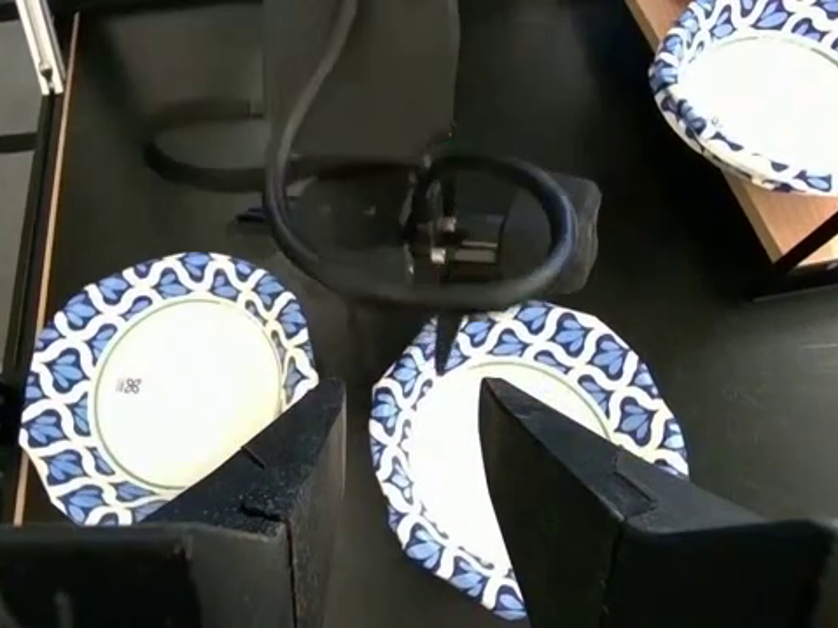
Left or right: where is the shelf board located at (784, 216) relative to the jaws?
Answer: Right, that's it.
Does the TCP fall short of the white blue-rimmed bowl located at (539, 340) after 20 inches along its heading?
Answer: no
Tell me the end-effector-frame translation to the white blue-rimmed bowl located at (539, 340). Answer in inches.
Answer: Move the gripper 3.9 inches right, 3.8 inches down and 10.0 inches forward.
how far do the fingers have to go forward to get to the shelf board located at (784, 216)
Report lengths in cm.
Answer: It's 29.7 centimeters.
